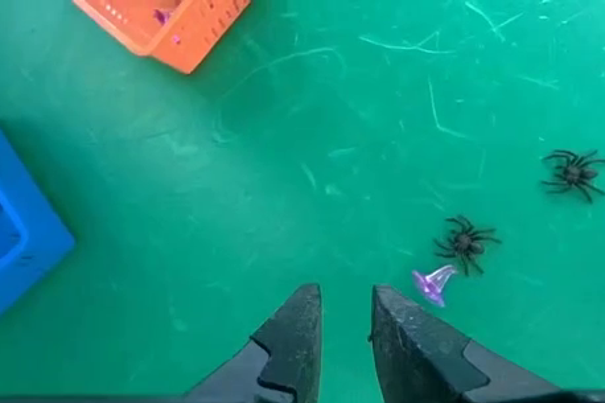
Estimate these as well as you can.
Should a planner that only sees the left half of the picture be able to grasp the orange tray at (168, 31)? Yes.
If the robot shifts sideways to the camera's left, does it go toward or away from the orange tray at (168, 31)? Toward.
